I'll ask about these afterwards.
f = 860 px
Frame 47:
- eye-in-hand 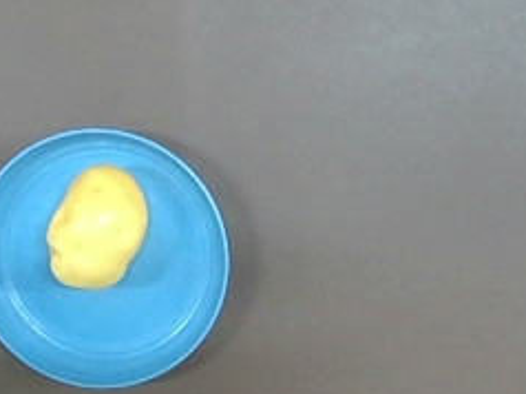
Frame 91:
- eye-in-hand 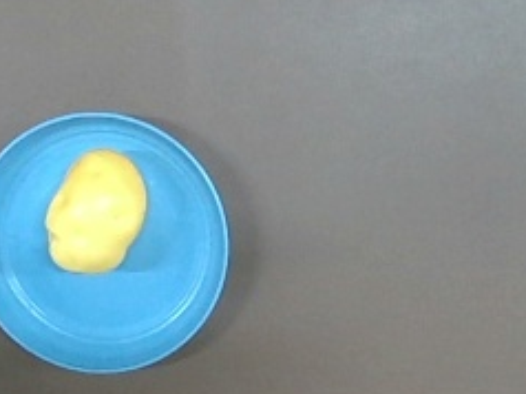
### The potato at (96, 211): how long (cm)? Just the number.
9.1

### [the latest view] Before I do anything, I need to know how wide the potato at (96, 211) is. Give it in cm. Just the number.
6.2

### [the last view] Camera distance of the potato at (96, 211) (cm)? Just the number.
60.0

